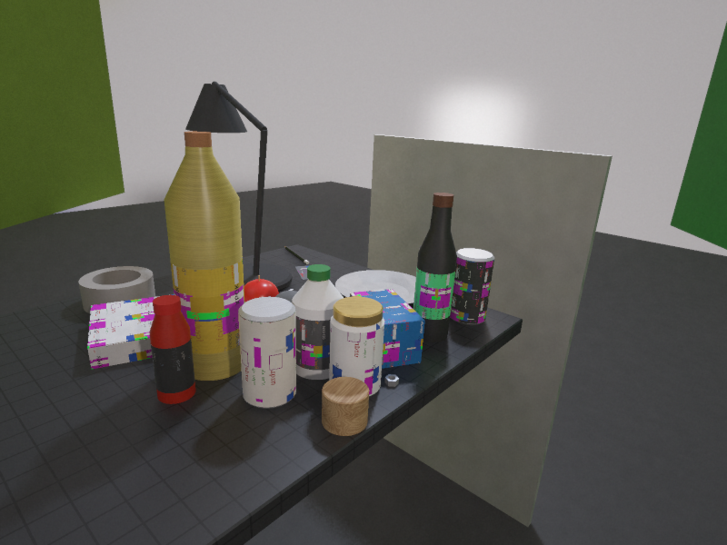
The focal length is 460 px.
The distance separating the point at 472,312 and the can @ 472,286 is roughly 5 cm.
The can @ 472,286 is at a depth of 76 cm.
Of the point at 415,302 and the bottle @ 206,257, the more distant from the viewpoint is the point at 415,302.
